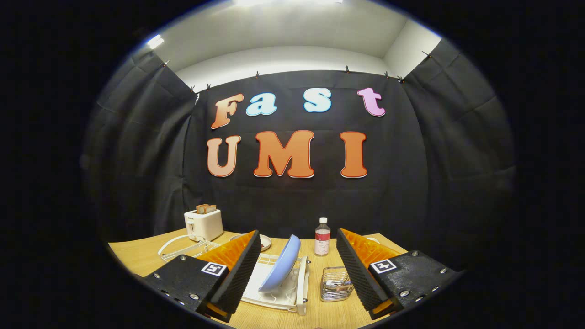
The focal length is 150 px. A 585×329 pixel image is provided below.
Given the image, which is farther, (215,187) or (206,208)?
(215,187)

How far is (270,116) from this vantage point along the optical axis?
2.952 ft

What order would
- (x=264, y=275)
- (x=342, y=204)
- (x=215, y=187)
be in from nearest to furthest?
(x=264, y=275) → (x=342, y=204) → (x=215, y=187)

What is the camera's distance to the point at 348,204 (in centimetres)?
75.5

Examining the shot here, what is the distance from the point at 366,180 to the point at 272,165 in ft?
1.777

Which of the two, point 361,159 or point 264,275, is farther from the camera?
point 361,159

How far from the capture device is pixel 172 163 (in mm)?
845

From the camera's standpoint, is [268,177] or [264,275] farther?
[268,177]

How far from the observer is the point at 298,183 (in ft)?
2.636

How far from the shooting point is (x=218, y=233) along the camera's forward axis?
619mm

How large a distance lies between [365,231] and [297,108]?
3.111ft

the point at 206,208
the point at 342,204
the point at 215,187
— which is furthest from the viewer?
the point at 215,187

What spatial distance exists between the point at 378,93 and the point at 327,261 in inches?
47.86

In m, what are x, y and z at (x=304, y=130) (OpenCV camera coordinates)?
(0.046, -0.274, 0.854)

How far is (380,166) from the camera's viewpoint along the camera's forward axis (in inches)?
30.17

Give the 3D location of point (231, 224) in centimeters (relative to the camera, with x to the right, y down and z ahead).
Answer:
(-40.7, 38.4, 81.6)

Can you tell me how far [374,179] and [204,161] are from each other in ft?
3.613

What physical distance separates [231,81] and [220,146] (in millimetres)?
835

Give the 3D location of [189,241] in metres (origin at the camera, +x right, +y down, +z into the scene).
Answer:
(-0.500, 0.382, 0.481)

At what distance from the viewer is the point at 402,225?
0.685 metres

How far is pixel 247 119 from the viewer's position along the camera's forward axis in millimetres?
919

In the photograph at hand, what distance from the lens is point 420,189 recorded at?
2.301 ft

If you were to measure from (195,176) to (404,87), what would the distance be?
1893 millimetres
